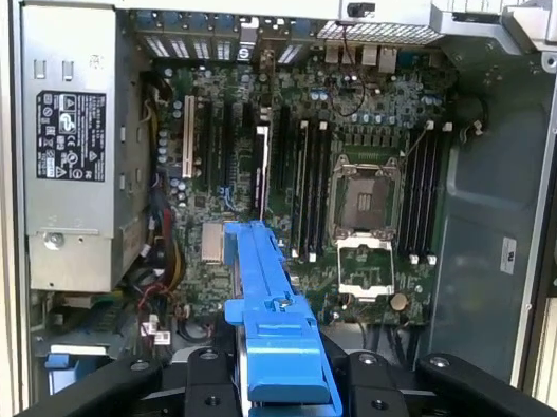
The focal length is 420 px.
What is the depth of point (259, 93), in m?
0.46
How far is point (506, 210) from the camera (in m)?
0.37
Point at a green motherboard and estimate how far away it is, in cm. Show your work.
Location: (369, 117)
Edges: (168, 185), (443, 188)
Size in pixels = √((443 − 168)² + (188 − 185)²) = 275 px
Physical size ≈ 31.0 cm
Distance from the camera = focal length × physical size / size in pixels = 420 × 31.0 / 275 = 47.3 cm
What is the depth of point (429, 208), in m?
0.47
